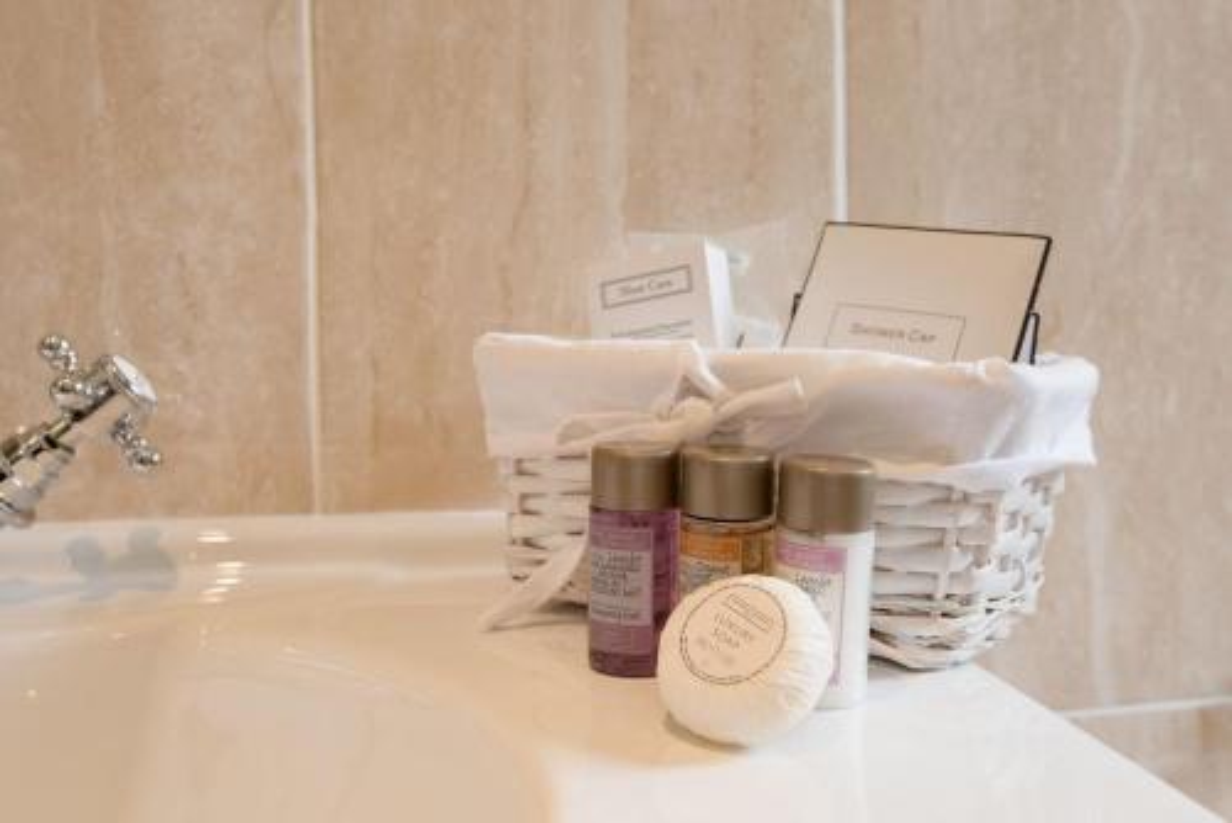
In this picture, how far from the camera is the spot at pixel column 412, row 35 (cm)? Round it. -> The spot at pixel column 412, row 35 sits about 64 cm away.
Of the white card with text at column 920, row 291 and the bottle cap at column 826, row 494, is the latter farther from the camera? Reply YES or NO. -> NO
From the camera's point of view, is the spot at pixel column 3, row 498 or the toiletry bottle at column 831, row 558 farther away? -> The spot at pixel column 3, row 498 is the more distant one.
